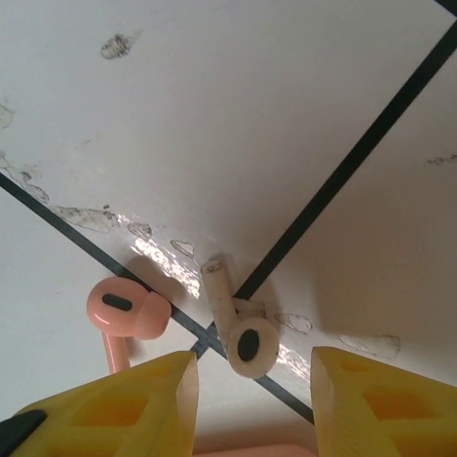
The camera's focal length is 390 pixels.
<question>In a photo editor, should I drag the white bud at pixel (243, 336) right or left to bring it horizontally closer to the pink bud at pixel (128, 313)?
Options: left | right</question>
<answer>left</answer>
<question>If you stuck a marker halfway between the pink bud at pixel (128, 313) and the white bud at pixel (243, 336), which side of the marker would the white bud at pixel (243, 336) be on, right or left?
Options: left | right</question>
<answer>right</answer>
